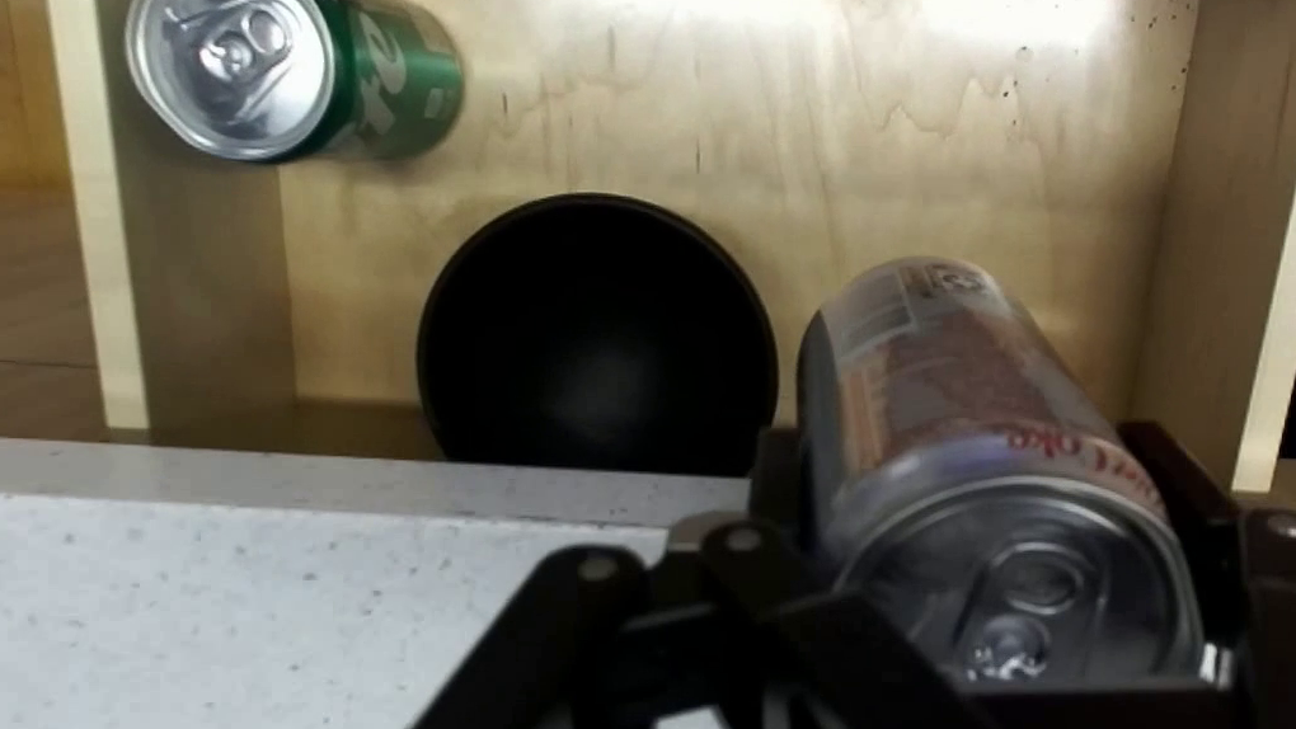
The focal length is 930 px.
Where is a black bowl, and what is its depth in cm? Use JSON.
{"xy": [597, 335], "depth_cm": 34.2}
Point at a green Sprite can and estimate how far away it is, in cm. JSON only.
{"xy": [386, 70], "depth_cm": 27.1}
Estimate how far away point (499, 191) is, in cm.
35.4
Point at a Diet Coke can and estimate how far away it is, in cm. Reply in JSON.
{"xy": [971, 424], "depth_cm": 13.4}
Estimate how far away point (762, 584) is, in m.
0.114
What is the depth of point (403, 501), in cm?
23.3
